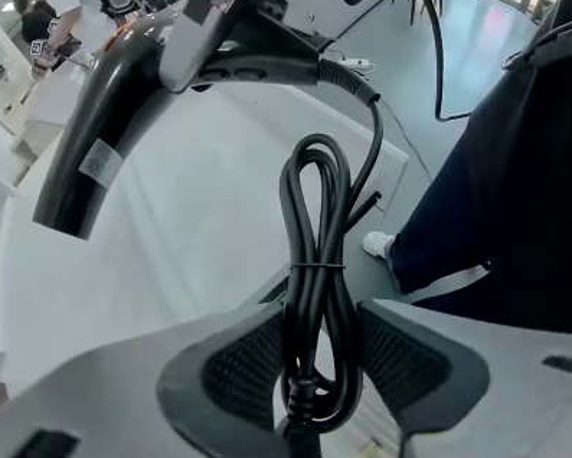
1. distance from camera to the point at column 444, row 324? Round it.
7 centimetres.
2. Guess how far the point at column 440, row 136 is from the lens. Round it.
103 centimetres.
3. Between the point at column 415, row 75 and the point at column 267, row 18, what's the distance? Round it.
175 centimetres.
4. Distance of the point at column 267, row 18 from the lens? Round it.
12 centimetres.
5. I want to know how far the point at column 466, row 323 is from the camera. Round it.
7 centimetres.
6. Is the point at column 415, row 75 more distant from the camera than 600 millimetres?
Yep.
